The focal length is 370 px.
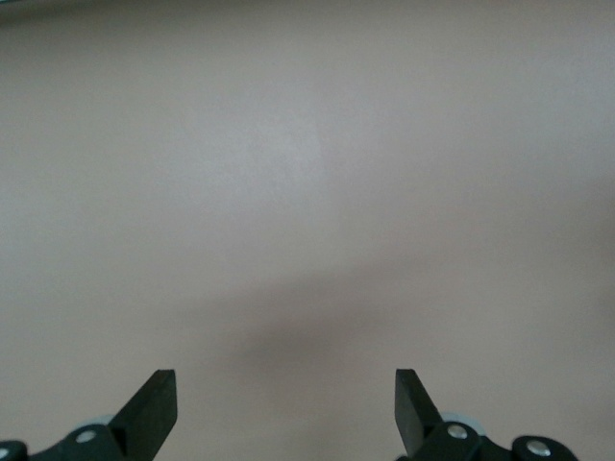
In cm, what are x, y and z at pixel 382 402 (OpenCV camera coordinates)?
(11.9, 27.6, 60.7)

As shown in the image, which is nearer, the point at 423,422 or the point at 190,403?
the point at 423,422

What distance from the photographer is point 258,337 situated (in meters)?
0.59

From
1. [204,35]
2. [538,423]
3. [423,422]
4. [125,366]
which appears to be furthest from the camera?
[538,423]

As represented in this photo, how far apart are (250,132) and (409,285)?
343mm

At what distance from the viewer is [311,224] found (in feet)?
1.88

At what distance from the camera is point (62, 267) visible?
55.9cm

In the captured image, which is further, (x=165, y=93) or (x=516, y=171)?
(x=516, y=171)

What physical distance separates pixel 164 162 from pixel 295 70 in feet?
0.78

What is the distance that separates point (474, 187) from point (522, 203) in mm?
84

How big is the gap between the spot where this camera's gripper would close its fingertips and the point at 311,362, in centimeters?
45.3

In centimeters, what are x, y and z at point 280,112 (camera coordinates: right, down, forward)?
(-4.5, -18.2, 55.6)

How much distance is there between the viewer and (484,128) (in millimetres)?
575

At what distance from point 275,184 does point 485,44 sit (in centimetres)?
38.6

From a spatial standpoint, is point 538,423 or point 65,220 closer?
point 65,220

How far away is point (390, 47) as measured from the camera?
556 mm

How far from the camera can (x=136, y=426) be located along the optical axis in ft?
0.38

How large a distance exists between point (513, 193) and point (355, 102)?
11.40 inches

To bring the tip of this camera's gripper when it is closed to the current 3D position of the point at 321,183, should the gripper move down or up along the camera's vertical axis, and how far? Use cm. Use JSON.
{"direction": "up", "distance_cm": 14.0}

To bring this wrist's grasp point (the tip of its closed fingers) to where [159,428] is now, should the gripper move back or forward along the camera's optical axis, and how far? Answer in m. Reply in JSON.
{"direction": "back", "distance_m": 0.030}

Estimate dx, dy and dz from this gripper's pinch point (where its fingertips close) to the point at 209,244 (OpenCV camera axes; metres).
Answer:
(-0.145, -0.047, 0.404)

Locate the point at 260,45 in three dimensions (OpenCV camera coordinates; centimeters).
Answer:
(-7.3, -27.9, 54.5)

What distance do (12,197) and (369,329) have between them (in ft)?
1.89

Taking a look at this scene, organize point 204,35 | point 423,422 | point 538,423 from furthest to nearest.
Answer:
point 538,423, point 204,35, point 423,422

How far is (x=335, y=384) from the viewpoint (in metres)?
0.60

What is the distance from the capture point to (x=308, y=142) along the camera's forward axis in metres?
0.56

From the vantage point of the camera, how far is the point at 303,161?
56.5 cm
